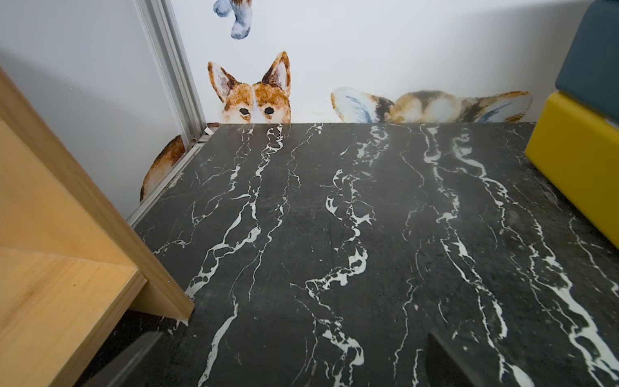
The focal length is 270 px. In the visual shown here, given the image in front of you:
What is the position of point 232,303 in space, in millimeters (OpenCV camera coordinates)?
(-63, 84, 219)

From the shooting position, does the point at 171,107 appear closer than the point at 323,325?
No

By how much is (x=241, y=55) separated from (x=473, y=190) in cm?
37.3

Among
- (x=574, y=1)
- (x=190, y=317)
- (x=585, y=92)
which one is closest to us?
(x=190, y=317)

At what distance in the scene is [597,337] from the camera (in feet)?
0.614

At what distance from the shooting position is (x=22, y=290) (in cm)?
14.6

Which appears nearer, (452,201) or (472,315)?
(472,315)

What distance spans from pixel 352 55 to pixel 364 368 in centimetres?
38.3

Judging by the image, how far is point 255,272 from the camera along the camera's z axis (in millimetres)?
241

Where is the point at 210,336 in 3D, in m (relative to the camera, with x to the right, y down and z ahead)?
(-0.074, 0.099, 0.200)

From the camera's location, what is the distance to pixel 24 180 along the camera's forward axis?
0.112m

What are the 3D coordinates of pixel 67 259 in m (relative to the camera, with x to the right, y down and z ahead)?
(-0.149, 0.038, 0.161)

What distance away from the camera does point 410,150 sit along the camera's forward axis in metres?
0.373

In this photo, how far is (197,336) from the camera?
20.0 cm

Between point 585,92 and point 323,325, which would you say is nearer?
point 323,325

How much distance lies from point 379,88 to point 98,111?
384mm

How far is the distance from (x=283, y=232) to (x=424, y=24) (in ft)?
1.082

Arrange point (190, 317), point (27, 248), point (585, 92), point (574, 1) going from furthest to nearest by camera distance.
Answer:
1. point (574, 1)
2. point (585, 92)
3. point (190, 317)
4. point (27, 248)

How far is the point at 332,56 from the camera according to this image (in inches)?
16.51

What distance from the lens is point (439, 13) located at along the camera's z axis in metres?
0.372

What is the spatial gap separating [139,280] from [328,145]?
0.967ft

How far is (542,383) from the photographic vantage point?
169 mm

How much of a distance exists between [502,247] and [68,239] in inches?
12.47
